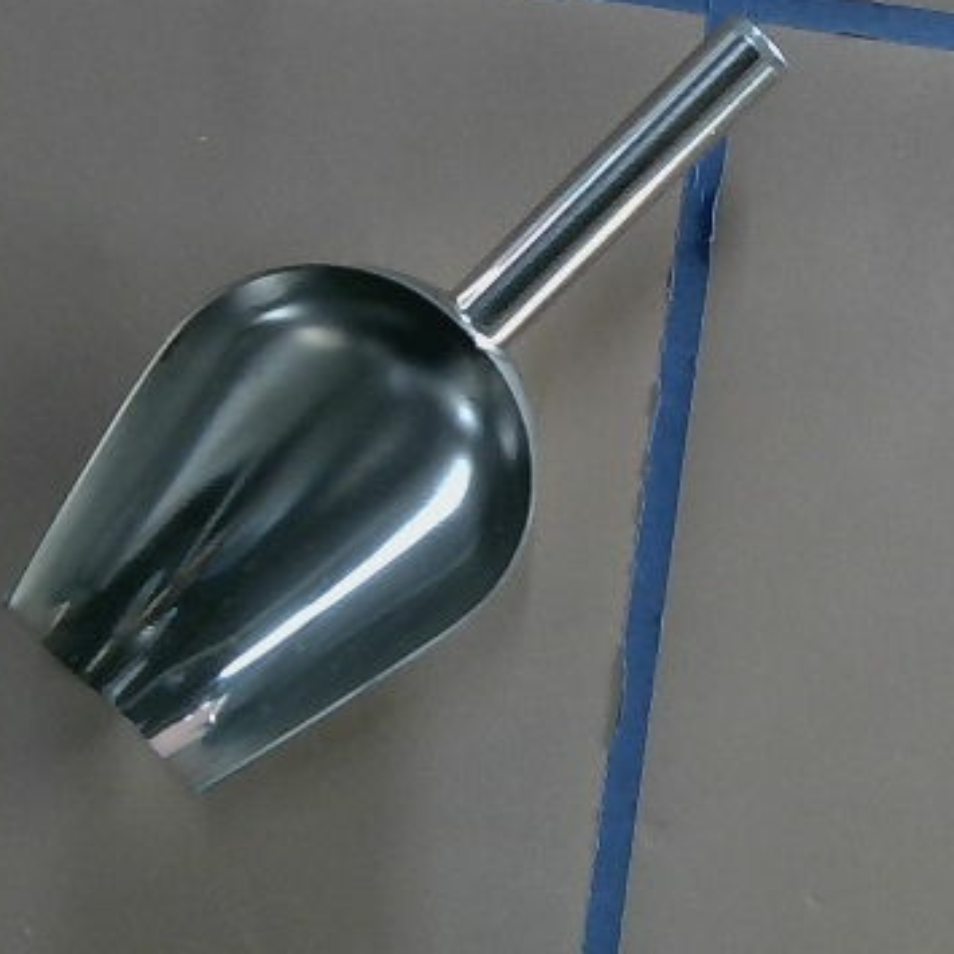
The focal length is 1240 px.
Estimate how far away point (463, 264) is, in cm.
33.4
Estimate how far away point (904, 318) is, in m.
0.34
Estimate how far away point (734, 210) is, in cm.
33.8
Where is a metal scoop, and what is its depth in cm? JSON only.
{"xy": [302, 509], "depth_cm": 30.4}
